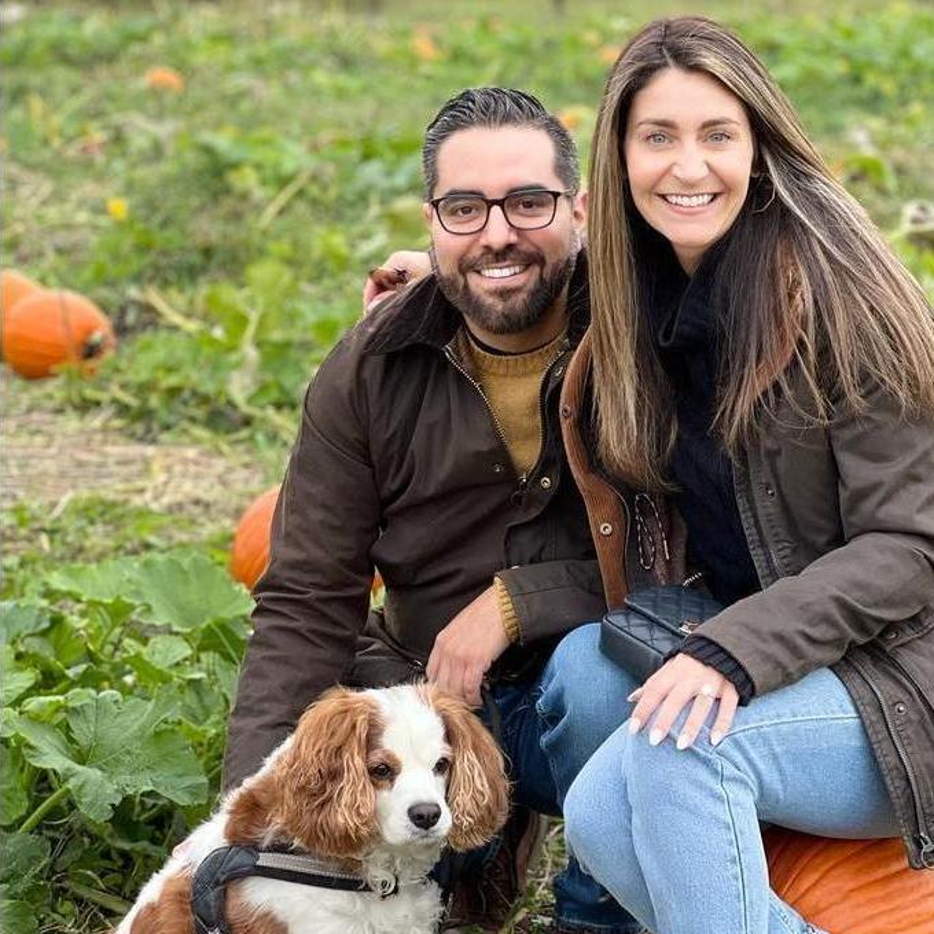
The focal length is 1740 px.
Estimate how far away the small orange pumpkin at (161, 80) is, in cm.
1278.9
